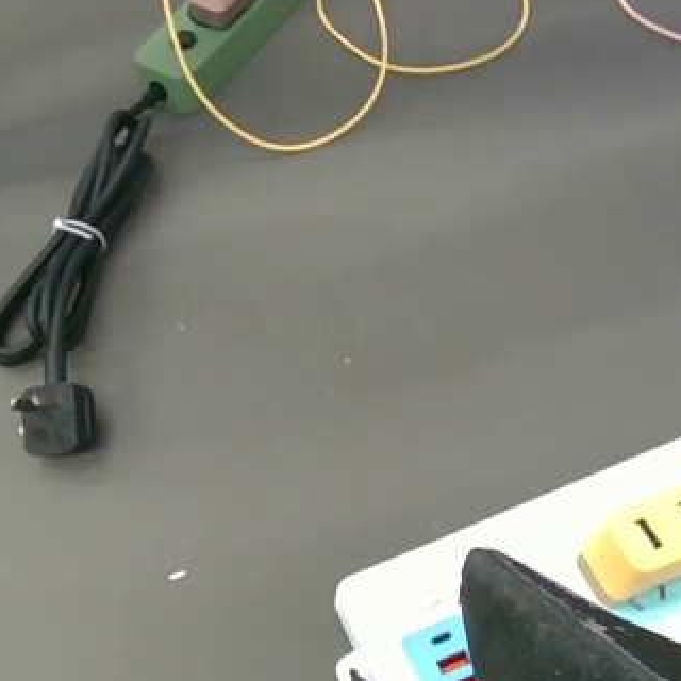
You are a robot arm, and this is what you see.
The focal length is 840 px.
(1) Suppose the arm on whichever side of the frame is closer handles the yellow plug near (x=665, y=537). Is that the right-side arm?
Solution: Yes.
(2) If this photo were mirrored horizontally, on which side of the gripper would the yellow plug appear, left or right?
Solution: Left.
